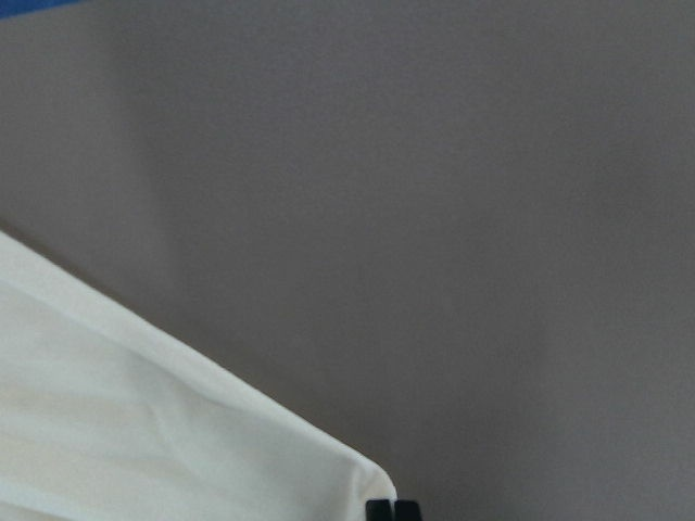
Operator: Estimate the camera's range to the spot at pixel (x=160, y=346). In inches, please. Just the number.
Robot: 6.3
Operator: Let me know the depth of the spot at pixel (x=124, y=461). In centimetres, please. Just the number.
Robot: 16.6
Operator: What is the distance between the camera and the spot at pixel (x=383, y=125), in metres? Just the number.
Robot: 0.149
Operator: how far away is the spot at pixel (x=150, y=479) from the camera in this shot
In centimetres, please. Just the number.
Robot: 16.6
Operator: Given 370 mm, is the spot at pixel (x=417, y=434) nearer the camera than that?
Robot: yep
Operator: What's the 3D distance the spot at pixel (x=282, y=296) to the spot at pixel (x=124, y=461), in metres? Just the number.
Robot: 0.077
